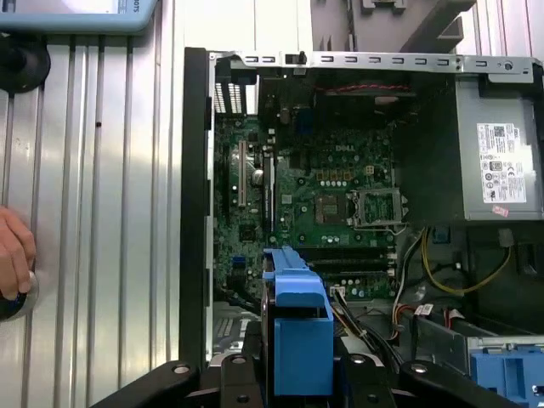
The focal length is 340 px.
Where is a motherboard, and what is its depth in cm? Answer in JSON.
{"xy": [303, 187], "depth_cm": 45.2}
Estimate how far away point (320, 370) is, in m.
0.118
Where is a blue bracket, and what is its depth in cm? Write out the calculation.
Pixel: (303, 340)
Edges: (273, 324), (333, 318)
Span in the image = sqrt((333 - 273)**2 + (324 - 318)**2) = 60 px
Actual span ~ 2.2 cm
Depth = focal length * actual span / span in the image = 340 * 2.2 / 60 = 12.5 cm
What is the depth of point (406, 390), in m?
0.109
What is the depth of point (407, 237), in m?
0.460
